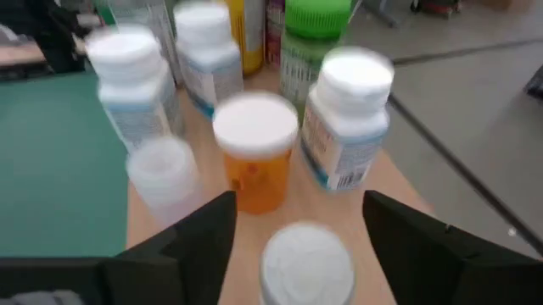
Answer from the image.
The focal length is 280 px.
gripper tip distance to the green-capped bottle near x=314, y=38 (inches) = 5
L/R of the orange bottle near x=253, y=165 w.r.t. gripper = left
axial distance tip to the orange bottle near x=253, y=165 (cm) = 3
